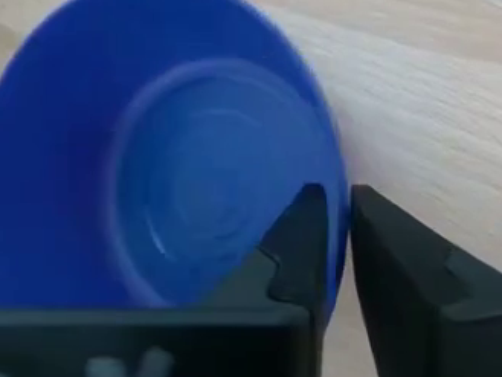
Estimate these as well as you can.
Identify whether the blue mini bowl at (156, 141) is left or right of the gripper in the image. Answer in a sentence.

The lateral correction needed for the blue mini bowl at (156, 141) is to the left.

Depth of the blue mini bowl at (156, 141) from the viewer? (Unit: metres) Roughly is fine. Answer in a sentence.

The blue mini bowl at (156, 141) has a depth from the camera of 0.15 m.

